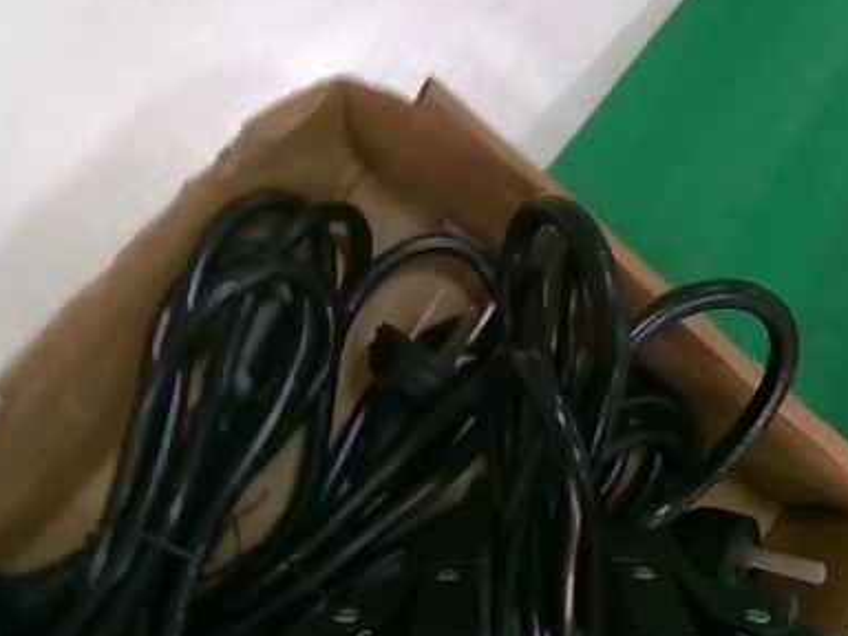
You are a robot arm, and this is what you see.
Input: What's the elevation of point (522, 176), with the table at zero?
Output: 2.7 inches
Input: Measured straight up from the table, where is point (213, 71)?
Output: 0.0 inches
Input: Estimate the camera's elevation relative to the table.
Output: 10.9 inches
